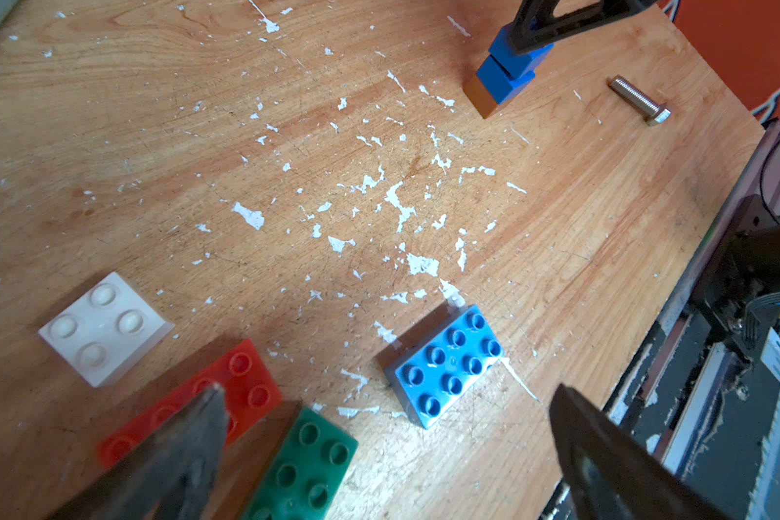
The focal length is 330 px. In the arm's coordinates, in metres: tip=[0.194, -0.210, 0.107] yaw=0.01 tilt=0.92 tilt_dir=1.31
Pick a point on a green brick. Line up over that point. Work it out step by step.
Green brick: pixel (295, 492)
Where the gripper would land: (328, 386)
Gap right in the image ≈ -0.014 m
Gap up in the image ≈ -0.038 m
Image right, in the arm's axes = (cos(yaw), sin(yaw)) = (cos(0.01), sin(0.01)) = (1.000, 0.010)
Image up, in the arm's axes = (-sin(yaw), cos(yaw)) = (-0.010, 1.000)
Move = gap right × image right + gap up × image up = -0.014 × (1.000, 0.010) + (-0.038) × (-0.010, 1.000) = (-0.014, -0.038) m
Goal = tip + move = (0.194, -0.210) + (-0.014, -0.038) = (0.180, -0.248) m
Distance to move = √((-0.014)² + (-0.038)²) = 0.040 m
Lined up already (within 0.02 m)? 0.040 ≥ 0.02, so no
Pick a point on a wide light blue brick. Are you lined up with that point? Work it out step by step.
Wide light blue brick: pixel (435, 372)
Where the gripper would land: (328, 386)
Gap right in the image ≈ 0.055 m
Gap up in the image ≈ 0.006 m
Image right, in the arm's axes = (cos(yaw), sin(yaw)) = (cos(0.01), sin(0.01)) = (1.000, 0.010)
Image up, in the arm's axes = (-sin(yaw), cos(yaw)) = (-0.010, 1.000)
Move = gap right × image right + gap up × image up = 0.055 × (1.000, 0.010) + 0.006 × (-0.010, 1.000) = (0.055, 0.007) m
Goal = tip + move = (0.194, -0.210) + (0.055, 0.007) = (0.249, -0.203) m
Distance to move = √(0.055² + 0.007²) = 0.055 m
Lined up (within 0.02 m)? 0.055 ≥ 0.02, so no
